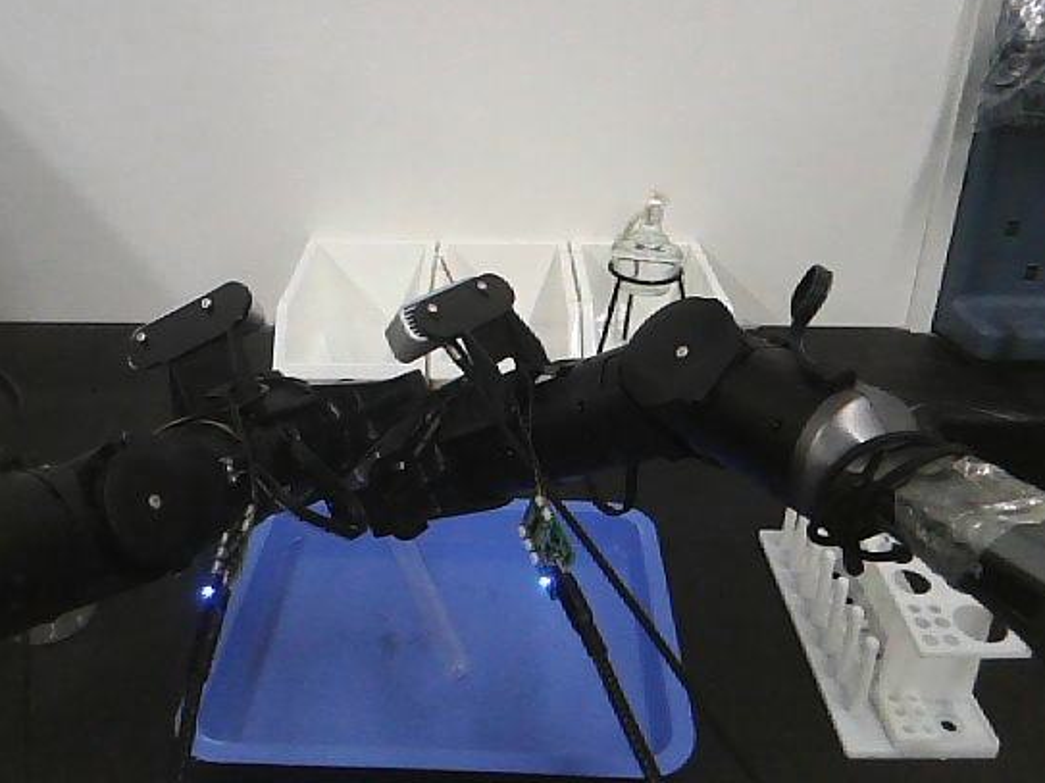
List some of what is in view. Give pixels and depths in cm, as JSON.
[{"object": "clear glass test tube", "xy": [66, 479], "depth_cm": 34.7}, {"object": "grey-blue pegboard drying rack", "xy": [1017, 289], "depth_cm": 113.0}, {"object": "glass flask", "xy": [649, 254], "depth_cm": 101.4}]
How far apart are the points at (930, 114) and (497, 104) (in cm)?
49.3
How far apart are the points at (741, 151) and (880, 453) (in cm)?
80.8
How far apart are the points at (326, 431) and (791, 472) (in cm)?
24.7
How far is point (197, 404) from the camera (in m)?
0.483
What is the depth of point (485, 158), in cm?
110.0
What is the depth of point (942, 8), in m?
1.028
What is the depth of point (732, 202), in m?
1.111
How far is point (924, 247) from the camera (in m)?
1.137
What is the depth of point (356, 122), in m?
1.082
